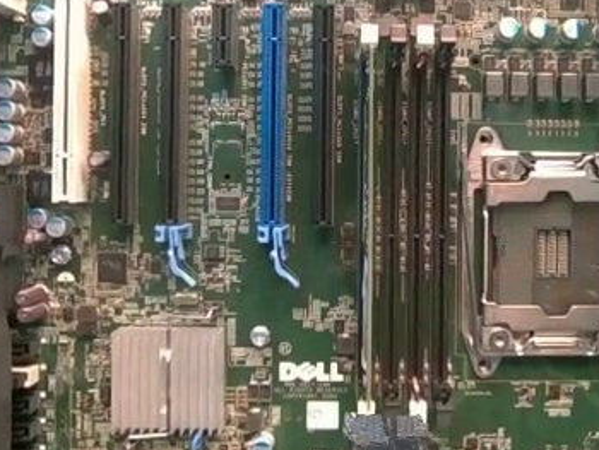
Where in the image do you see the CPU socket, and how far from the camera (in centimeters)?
(555, 254), 27.5 centimeters

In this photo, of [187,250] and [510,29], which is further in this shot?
[187,250]

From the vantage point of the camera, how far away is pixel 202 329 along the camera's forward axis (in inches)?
11.24

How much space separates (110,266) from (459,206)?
5.83 inches

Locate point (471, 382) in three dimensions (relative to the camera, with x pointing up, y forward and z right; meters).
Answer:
(-0.066, 0.284, 0.073)

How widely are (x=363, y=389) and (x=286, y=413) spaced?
1.37 inches

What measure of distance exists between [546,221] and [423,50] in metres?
0.088

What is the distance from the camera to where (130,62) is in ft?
0.908

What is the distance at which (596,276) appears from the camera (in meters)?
0.275

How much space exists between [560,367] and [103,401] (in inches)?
7.57

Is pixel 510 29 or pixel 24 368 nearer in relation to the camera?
pixel 510 29

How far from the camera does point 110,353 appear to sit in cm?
29.3

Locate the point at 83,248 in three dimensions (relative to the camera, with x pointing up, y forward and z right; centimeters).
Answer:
(-1.0, 29.2, -9.0)

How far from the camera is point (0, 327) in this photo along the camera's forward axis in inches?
10.42

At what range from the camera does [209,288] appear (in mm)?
289

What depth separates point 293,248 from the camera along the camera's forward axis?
28.5 cm

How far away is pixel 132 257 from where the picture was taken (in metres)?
0.290
